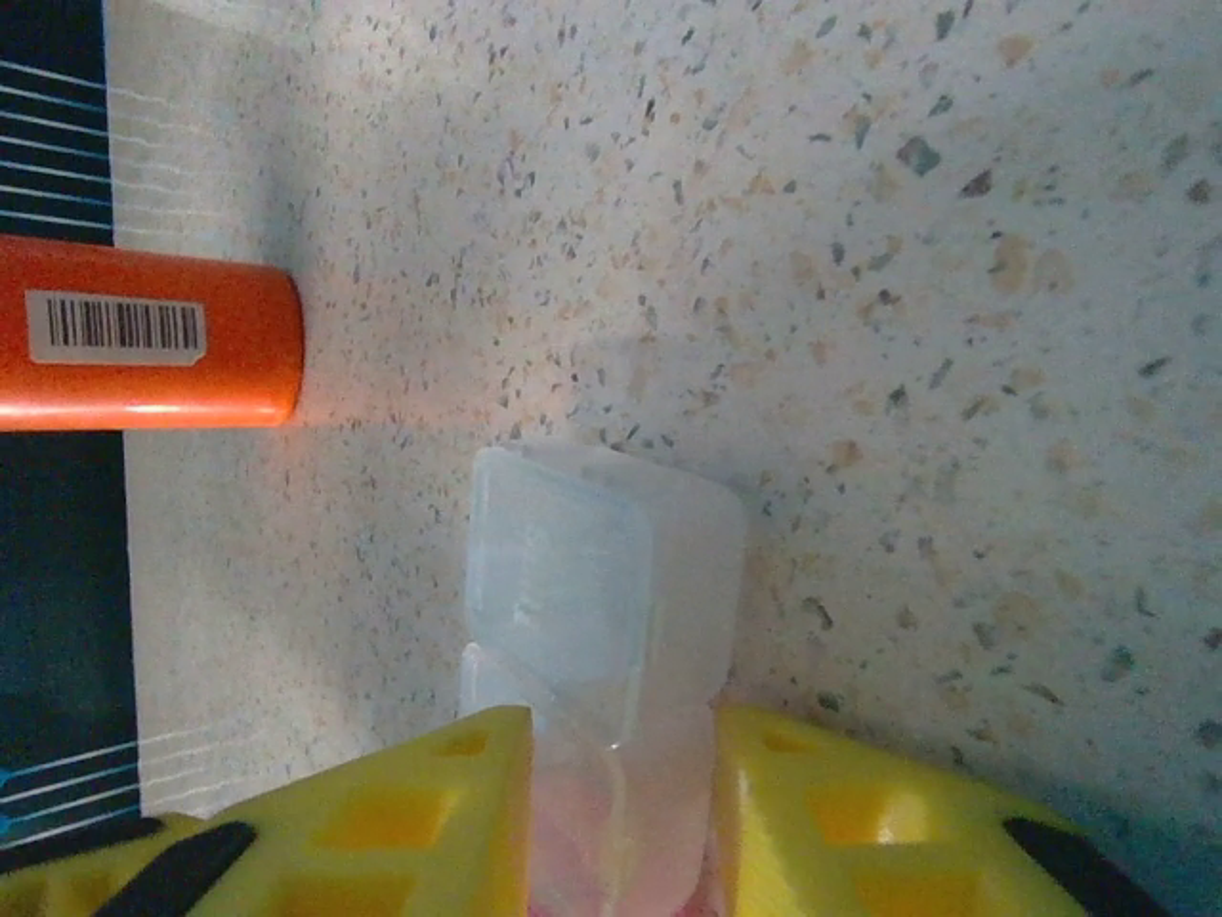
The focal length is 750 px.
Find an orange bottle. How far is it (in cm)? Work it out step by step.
Position in the image: (117, 339)
Edges: (151, 255), (151, 426)
Size in pixels = 426 − 255 = 171 px
Physical size ≈ 4.8 cm
Depth = focal length × physical size ÷ size in pixels = 750 × 4.8 ÷ 171 = 21.1 cm
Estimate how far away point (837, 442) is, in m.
0.087
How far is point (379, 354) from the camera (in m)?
0.186
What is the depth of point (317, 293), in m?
0.218
